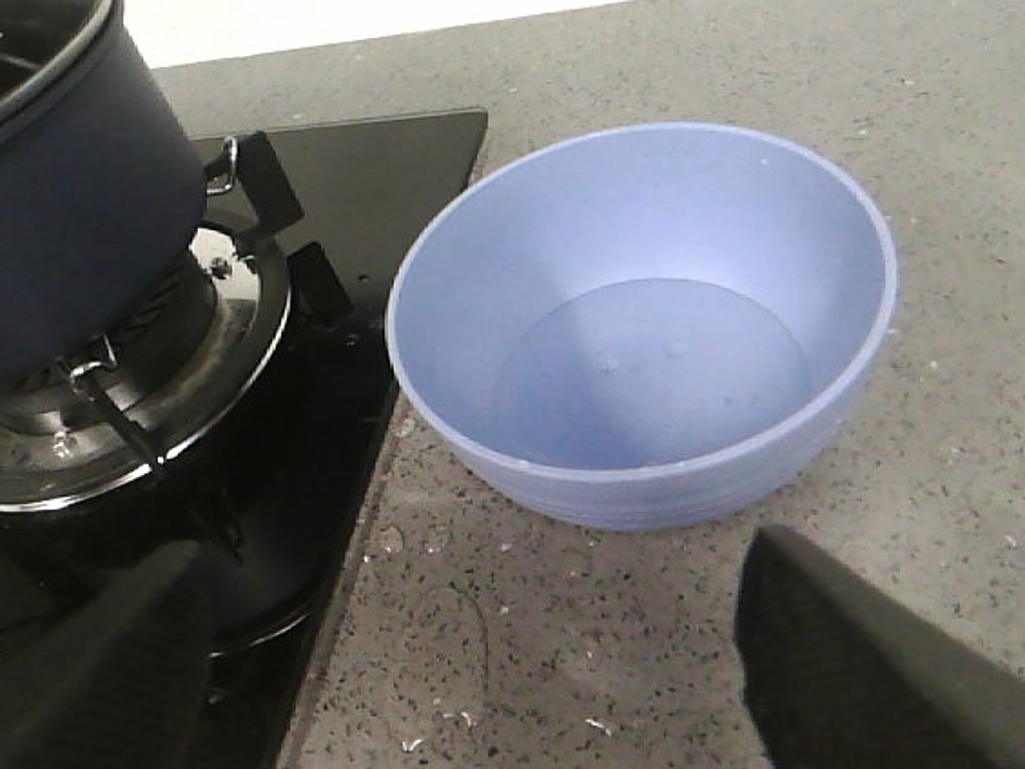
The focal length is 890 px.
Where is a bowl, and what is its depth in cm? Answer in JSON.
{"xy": [646, 329], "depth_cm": 32.5}
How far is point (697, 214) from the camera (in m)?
0.315
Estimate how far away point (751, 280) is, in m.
0.307
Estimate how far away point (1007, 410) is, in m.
0.282
